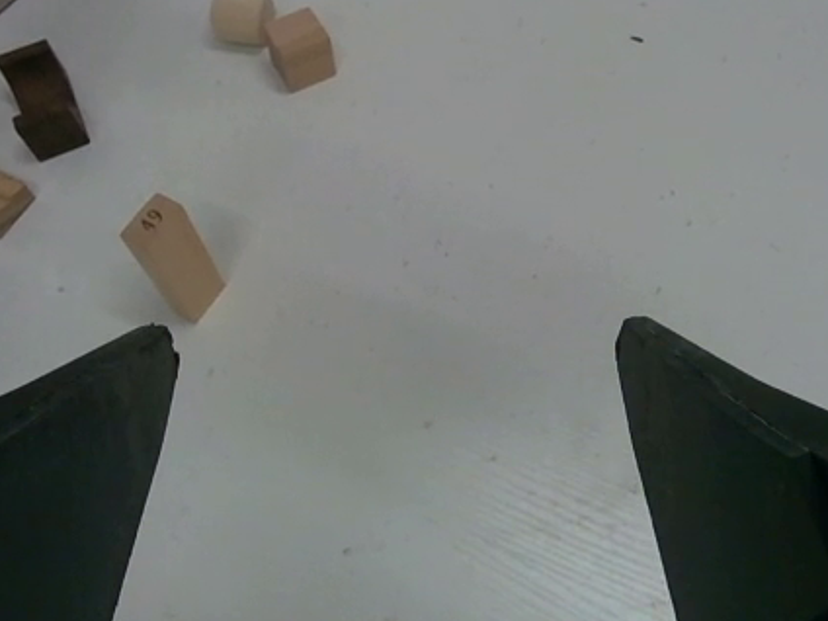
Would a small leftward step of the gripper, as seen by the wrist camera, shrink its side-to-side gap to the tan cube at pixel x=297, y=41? Yes
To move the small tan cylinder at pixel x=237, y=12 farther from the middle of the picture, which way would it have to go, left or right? Left
